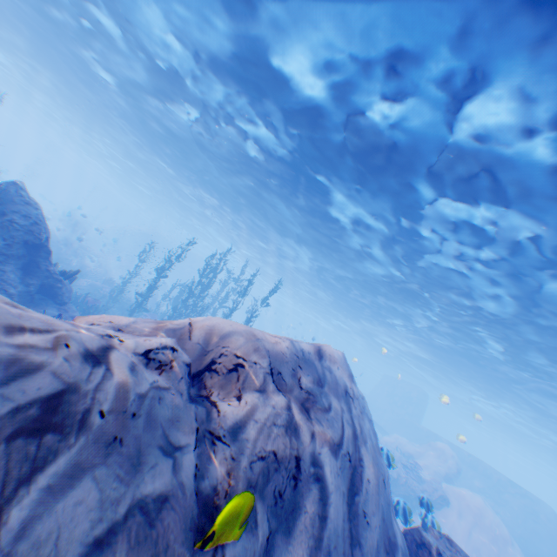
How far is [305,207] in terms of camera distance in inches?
671

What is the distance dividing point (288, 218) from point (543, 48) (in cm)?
1522

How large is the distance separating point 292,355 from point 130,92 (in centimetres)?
2058

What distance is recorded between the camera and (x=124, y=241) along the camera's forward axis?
42.7 metres

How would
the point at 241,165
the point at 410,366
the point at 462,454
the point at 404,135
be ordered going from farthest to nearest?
the point at 410,366, the point at 462,454, the point at 241,165, the point at 404,135

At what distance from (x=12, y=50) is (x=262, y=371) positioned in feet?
118

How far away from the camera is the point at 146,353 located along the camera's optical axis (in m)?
2.83

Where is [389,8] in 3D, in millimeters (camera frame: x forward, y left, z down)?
(6340, -2526, -6152)

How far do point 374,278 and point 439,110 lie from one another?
13761mm

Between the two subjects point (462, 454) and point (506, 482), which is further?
point (462, 454)

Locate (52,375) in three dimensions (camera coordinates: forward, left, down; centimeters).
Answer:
(165, 134, 57)

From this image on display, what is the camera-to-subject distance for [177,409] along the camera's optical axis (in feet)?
8.41

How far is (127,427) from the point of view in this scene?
1.96 m

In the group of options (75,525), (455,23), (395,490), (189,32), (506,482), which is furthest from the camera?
(506,482)

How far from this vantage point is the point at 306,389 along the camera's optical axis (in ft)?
14.1

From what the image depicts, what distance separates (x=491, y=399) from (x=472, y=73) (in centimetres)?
3476

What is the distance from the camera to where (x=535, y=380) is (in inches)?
757

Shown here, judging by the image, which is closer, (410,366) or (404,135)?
(404,135)

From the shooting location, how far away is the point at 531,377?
19156 mm

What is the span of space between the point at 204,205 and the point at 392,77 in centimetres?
2551

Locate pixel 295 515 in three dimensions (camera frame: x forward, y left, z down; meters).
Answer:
(3.01, -0.18, 2.56)

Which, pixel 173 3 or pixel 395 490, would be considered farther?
pixel 395 490

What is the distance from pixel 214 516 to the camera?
227 cm
